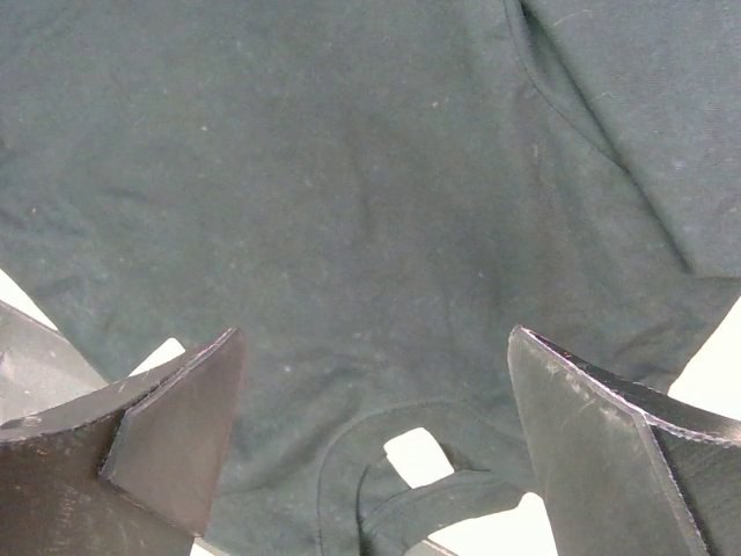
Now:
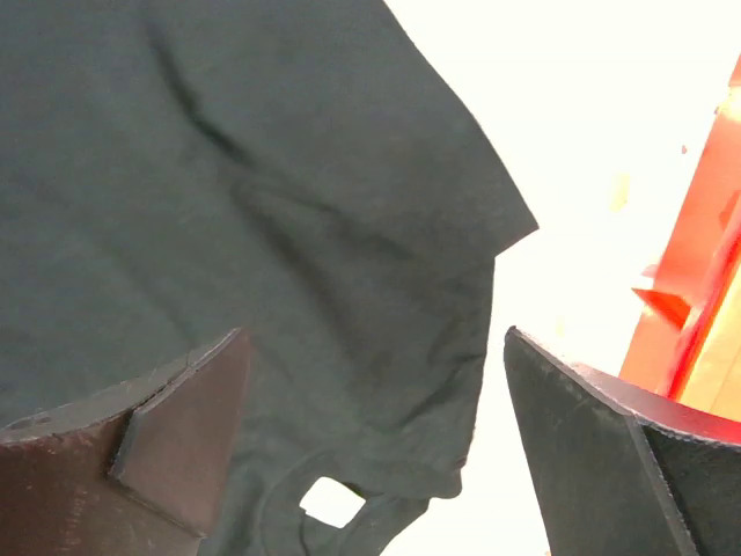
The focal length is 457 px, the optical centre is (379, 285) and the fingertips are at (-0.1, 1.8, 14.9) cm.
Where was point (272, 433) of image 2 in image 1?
[397, 362]
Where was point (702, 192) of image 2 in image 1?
out of view
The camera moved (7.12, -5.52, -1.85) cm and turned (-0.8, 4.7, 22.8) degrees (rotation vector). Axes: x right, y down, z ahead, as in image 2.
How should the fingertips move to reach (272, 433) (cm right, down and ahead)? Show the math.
In image 1: (397, 362)
Lens distortion: small
Corrected for the turn = (397, 362) rotated by (0.8, -4.7, -22.8) degrees = (388, 350)
Parallax in x = 388 - 272 = 116 px
Pixels from centre = 388 - 379 = 9 px
Depth = (focal length * move right - pixels from centre * move ahead) / parallax = (457 * 7.12 - 9 * (-1.85)) / 116 = (3253.84 - (-16.65)) / 116 = 3270.49 / 116 = 28.2 cm
Right of the camera = (x - centre x) * depth / focal length = (272 - 379) * 28.2 / 457 = -6.6 cm
Down from the camera = (y - centre y) * depth / focal length = (433 - 285) * 28.2 / 457 = 9.1 cm
From the fingertips = (right, down, depth) - fingertips = (-6.6, 9.1, 28.2) - (-0.1, 1.8, 14.9) = (-6.5, 7.3, 13.3) cm
Between the fingers? no
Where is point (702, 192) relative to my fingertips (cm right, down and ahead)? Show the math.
In image 1: out of view, so can't triangulate
Estimated depth ~ 19.9 cm
Right of the camera ~ 14.3 cm
Down from the camera ~ -4.1 cm
From the fingertips = (right, down, depth) - fingertips = (14.3, -4.1, 19.9) - (-0.1, 1.8, 14.9) = (14.4, -5.9, 5.0) cm
Between the fingers? no
